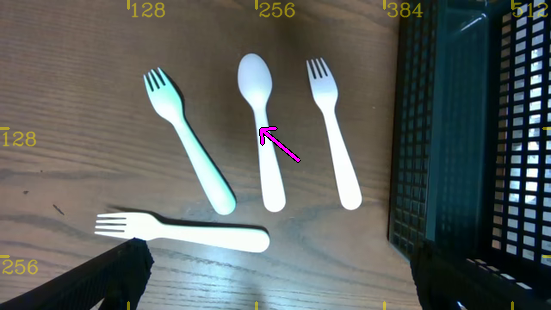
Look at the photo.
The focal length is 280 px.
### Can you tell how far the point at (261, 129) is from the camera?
28.2 cm.

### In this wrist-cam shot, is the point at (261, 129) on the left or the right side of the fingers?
Left.

